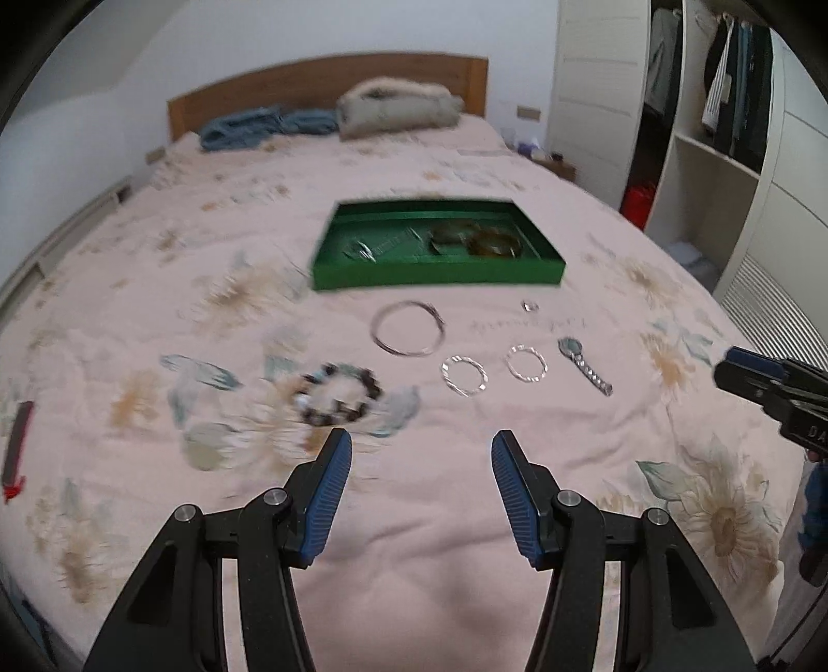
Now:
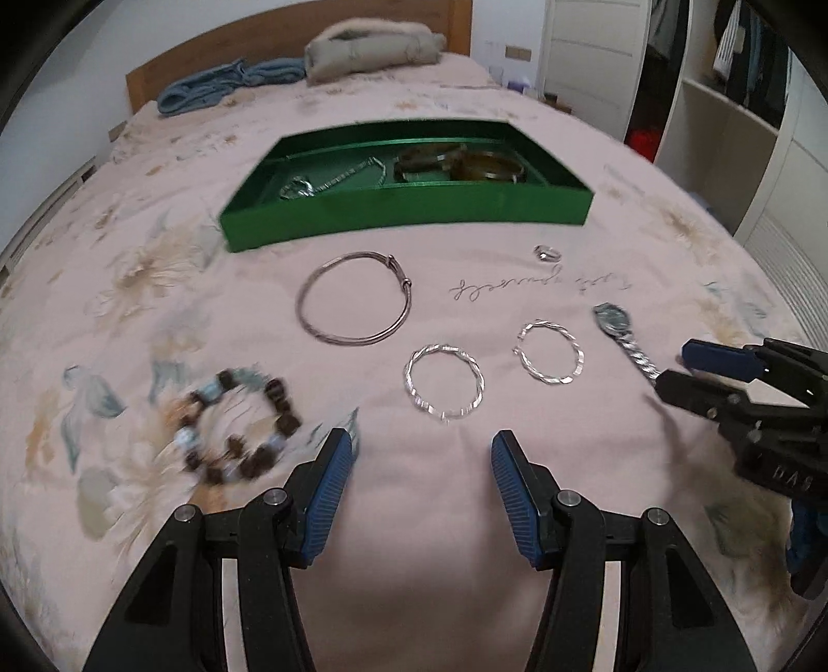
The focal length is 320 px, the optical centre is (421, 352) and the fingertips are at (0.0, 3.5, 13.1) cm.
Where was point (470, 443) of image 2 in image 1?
[478, 406]
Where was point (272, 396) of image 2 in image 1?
[365, 378]
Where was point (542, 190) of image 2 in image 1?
[530, 263]
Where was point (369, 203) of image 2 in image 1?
[413, 269]
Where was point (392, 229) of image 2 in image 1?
[429, 285]
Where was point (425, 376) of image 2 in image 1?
[453, 371]
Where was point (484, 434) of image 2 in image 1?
[486, 402]
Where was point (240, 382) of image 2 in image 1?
[340, 370]
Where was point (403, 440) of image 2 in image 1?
[441, 403]
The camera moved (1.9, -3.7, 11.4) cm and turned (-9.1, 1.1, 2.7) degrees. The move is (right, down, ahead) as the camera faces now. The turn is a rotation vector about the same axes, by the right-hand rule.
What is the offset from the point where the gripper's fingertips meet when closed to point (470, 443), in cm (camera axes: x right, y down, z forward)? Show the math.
Same point in image 1: (478, 406)
Lens distortion: small
With the camera's turn undone = (478, 406) rotated by (9.1, -1.1, -2.7) degrees = (472, 352)
Parallax in y = 352 - 443 = -91 px
Pixels from centre = 352 - 352 = 0 px
Depth = (focal length * move down - pixels from centre * move ahead) / parallax = (320 * (-3.7) - 0 * 11.4) / (-91) = (-1184 - 0) / (-91) = -1184 / (-91) = 13.0 cm
Right of the camera: about 2.1 cm
Down from the camera: about 3.8 cm
From the fingertips = (right, down, depth) - fingertips = (2.1, 3.8, 13.0) - (0.0, 3.5, 13.1) = (2.1, 0.3, -0.1) cm
If I closed now, would that point be between the fingertips? maybe
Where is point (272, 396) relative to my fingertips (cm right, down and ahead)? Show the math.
Same point in image 1: (365, 378)
Lens distortion: too large to triangulate
Depth by eye: about 14.0 cm
Right of the camera: about -7.1 cm
Down from the camera: about 2.1 cm
From the fingertips = (right, down, depth) - fingertips = (-7.1, 2.1, 14.0) - (0.0, 3.5, 13.1) = (-7.1, -1.4, 0.9) cm
If I closed now, would that point be between the fingertips? no
